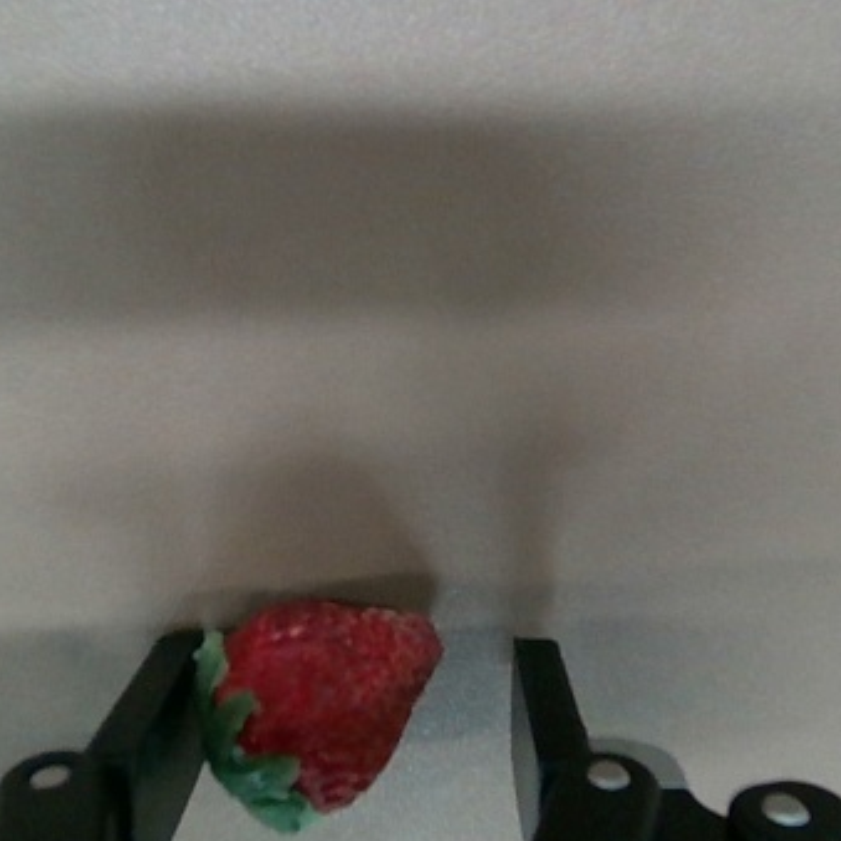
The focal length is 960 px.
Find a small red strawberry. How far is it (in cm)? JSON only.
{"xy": [313, 688], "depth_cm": 13.1}
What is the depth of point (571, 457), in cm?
14.5
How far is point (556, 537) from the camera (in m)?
0.15
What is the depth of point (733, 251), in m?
0.14
